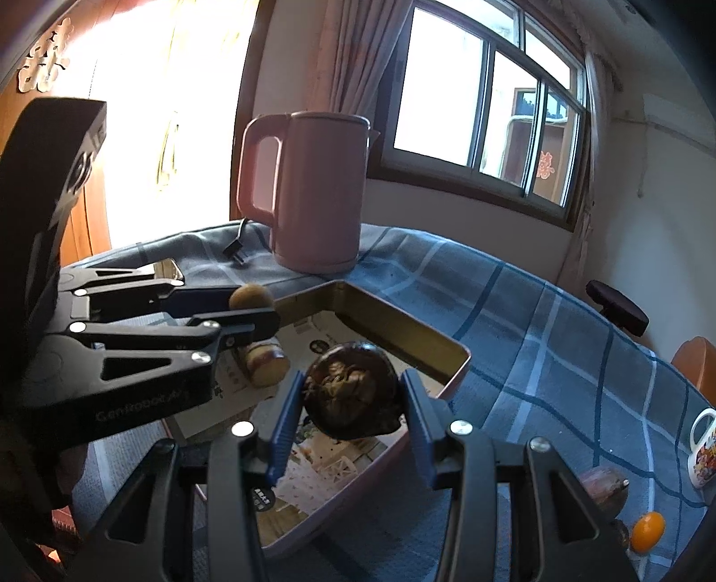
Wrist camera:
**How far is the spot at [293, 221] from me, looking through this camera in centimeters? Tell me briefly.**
36.2 cm.

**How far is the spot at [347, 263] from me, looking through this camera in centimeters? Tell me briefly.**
40.6 cm.

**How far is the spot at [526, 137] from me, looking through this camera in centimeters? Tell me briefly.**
125.7 cm.

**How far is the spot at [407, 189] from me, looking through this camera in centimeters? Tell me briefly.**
114.3 cm.

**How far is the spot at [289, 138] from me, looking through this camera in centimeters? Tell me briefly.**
31.3 cm.

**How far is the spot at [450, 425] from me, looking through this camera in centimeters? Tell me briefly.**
7.7 cm.

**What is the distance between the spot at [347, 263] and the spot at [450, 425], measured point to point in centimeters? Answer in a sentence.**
It's about 34.7 cm.

